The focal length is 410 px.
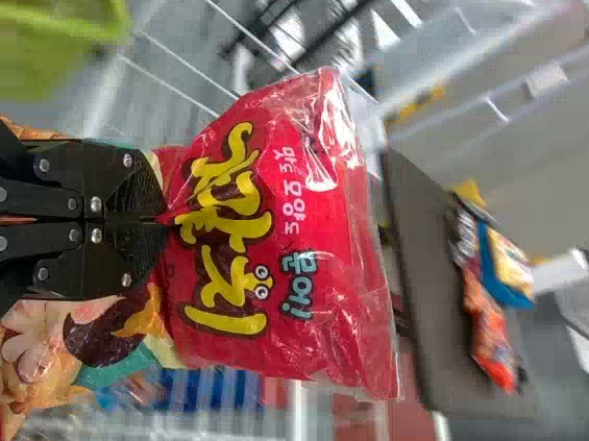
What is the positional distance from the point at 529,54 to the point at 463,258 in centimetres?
98.6

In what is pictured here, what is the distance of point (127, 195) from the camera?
15.5 cm

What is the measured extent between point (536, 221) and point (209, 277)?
1.892m

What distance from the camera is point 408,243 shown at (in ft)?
3.633

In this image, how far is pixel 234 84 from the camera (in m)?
2.121

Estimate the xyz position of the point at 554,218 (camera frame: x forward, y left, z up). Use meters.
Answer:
(1.706, -1.103, 0.009)

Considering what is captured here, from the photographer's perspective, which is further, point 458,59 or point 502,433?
point 502,433

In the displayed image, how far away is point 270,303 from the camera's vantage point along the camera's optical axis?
0.171 metres

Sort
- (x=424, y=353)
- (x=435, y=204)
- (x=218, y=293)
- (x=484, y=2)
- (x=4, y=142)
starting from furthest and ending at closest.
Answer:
(x=435, y=204)
(x=424, y=353)
(x=484, y=2)
(x=218, y=293)
(x=4, y=142)

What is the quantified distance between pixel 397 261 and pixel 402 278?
0.173ft

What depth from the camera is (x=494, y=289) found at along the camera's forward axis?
1301mm

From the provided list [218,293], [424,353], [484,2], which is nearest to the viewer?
[218,293]

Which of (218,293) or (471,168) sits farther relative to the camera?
(471,168)

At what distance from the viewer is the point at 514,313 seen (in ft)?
5.067

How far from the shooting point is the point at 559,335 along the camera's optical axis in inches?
177.57

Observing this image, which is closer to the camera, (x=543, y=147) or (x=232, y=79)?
(x=543, y=147)

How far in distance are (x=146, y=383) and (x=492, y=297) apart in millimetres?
1184

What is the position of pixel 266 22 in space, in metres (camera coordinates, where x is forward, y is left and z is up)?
(2.176, 0.149, 1.058)

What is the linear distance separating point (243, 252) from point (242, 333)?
0.122 feet

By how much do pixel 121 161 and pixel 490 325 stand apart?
1.188 metres

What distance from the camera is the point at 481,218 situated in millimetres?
1425

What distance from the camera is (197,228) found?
174 mm

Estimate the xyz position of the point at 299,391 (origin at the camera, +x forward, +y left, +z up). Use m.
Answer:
(0.391, -0.005, -0.163)
